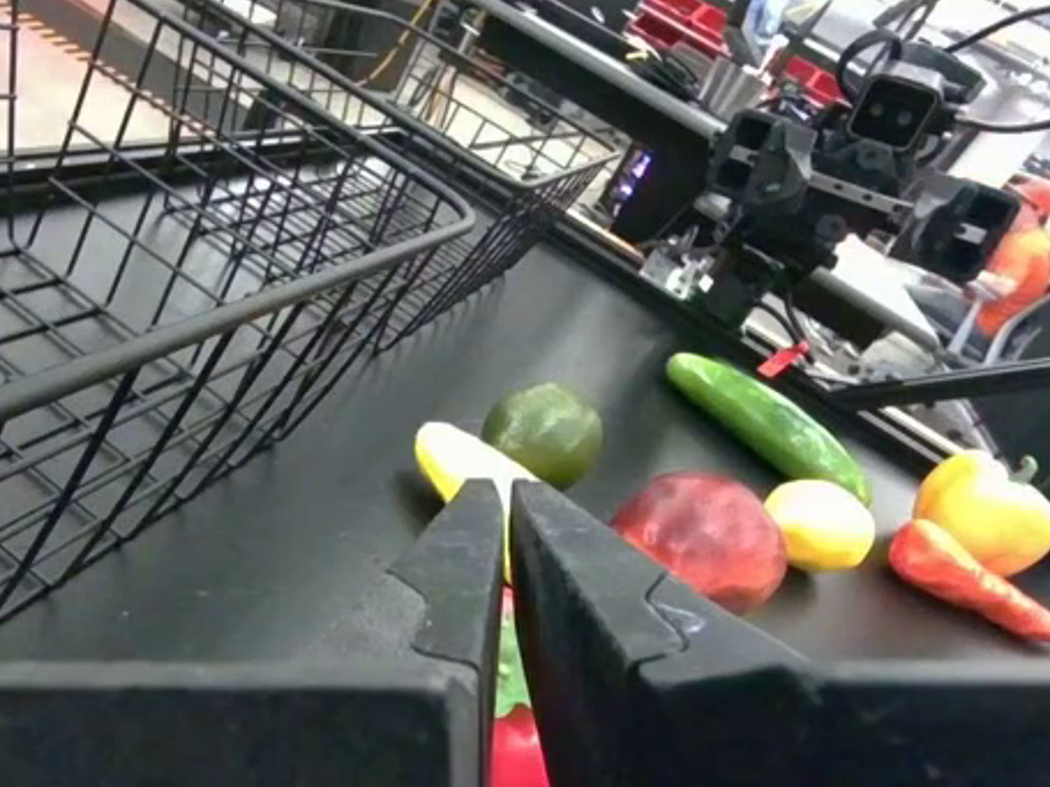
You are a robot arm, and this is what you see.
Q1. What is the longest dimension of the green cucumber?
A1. about 161 mm

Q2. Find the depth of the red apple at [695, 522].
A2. about 310 mm

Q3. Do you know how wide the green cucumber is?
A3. about 44 mm

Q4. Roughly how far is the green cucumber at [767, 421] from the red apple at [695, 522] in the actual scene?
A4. about 262 mm

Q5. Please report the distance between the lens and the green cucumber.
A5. about 536 mm

